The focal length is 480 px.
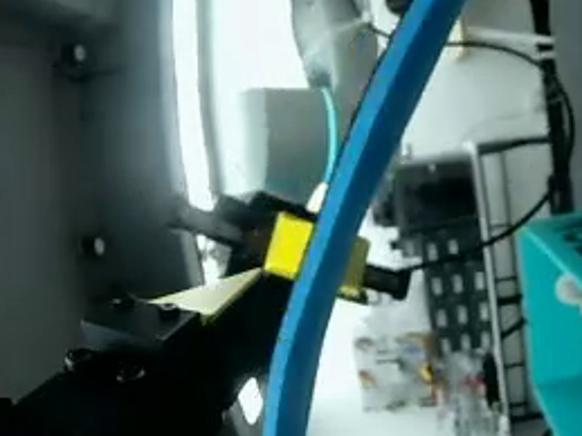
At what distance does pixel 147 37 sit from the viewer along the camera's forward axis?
3.10m

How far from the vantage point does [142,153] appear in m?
3.26

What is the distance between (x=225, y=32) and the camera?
3260 millimetres

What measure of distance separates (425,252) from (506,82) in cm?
127.0

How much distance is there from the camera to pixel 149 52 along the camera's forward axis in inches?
122.55

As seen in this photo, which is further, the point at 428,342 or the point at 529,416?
the point at 529,416

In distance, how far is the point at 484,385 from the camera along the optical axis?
3.07m

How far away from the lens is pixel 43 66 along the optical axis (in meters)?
2.76

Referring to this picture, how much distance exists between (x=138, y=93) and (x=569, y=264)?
3.22m

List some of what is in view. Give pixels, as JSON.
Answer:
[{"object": "insole", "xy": [371, 160]}]

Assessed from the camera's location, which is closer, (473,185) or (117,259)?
(473,185)

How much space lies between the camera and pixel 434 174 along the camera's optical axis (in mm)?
2649

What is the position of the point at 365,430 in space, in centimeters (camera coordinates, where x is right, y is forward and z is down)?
(48.6, 372.5, 181.0)

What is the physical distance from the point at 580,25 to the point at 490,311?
239.6 cm

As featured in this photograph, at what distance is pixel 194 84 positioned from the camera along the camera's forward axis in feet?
10.18

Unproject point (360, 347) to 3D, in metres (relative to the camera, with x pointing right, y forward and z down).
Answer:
(0.473, 3.516, 0.989)

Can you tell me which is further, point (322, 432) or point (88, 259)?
point (322, 432)

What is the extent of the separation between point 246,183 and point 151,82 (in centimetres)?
296.4
